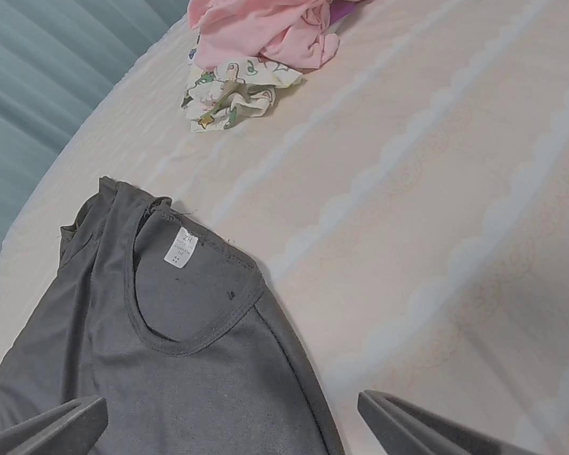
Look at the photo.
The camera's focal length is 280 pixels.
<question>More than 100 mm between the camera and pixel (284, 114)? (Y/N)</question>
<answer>Y</answer>
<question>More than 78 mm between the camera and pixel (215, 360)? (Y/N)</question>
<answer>Y</answer>
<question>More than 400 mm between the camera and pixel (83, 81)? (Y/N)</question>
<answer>Y</answer>
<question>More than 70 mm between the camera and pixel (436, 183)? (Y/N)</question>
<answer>Y</answer>
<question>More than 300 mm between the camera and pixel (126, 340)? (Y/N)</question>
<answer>N</answer>
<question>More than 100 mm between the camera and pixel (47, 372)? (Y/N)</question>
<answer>Y</answer>
